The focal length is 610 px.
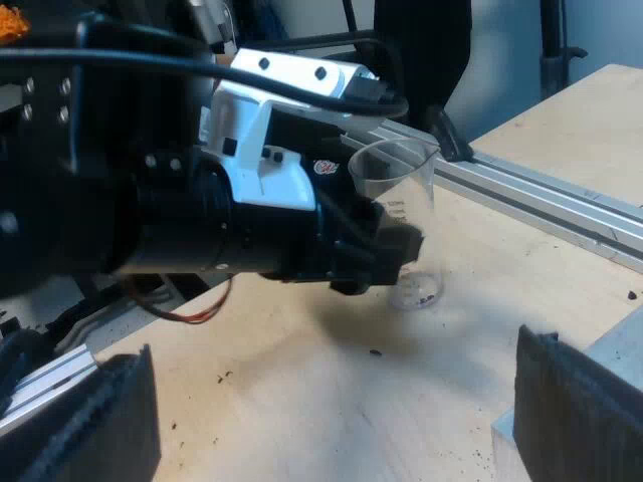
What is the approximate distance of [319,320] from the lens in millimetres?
451

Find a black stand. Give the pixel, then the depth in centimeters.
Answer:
(422, 60), 112.7 centimeters

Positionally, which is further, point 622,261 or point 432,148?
point 432,148

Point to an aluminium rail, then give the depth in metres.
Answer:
(543, 196), 0.463 metres

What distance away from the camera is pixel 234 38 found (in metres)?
2.260

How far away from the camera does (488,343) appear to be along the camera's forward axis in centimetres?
39.6

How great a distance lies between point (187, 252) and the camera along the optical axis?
0.942ft

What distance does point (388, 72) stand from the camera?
1.013m

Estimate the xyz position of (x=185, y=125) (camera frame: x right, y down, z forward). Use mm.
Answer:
(-63, -55, 266)

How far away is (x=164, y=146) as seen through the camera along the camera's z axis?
0.263 metres

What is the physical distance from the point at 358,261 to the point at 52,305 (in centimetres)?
181.3

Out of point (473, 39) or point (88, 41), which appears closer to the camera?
point (88, 41)

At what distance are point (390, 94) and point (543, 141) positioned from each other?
1.193 feet

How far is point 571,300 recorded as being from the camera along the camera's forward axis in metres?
0.410

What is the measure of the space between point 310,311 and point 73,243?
235 millimetres

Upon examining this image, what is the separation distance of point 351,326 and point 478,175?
6.90 inches

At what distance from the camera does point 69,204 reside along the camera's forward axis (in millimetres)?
242

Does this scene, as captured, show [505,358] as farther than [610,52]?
No

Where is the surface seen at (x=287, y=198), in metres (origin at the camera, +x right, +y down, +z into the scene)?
(-0.022, -0.028, 0.316)
